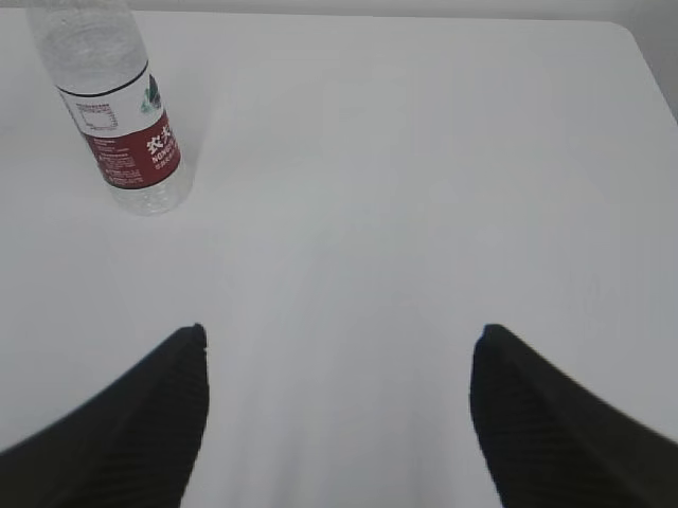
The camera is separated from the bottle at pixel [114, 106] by 34.0 cm.
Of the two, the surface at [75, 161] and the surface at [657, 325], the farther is the surface at [75, 161].
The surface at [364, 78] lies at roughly 53.9 cm from the camera.
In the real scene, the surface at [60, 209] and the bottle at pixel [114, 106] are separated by 14.0 cm, point to point.
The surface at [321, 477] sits 30.4 cm from the camera.
